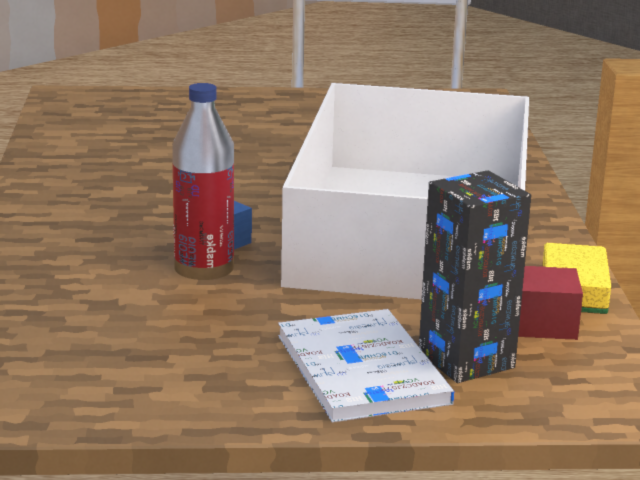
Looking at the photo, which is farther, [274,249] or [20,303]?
[274,249]

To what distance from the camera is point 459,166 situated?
1.900 metres

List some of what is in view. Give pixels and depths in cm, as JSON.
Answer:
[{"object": "box", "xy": [473, 274], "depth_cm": 135.6}, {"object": "bottle", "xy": [203, 190], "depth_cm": 155.6}]

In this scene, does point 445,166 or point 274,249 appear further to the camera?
point 445,166

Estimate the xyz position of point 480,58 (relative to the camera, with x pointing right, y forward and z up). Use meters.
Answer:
(0.600, 5.312, 0.679)

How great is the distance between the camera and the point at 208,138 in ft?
5.055

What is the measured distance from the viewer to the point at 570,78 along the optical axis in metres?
5.112

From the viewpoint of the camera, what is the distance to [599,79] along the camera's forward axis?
16.764 ft

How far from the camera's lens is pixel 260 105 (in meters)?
2.166

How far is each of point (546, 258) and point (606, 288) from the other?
89mm

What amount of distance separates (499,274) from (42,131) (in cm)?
89.5

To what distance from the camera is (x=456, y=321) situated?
1379 mm

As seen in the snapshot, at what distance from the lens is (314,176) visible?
1.756m

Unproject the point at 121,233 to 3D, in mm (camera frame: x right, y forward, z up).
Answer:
(-239, 1712, 8)

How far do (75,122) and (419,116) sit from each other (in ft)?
1.725

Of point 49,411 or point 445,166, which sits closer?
point 49,411

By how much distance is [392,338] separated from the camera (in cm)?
145.0

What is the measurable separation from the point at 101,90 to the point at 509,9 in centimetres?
388.9
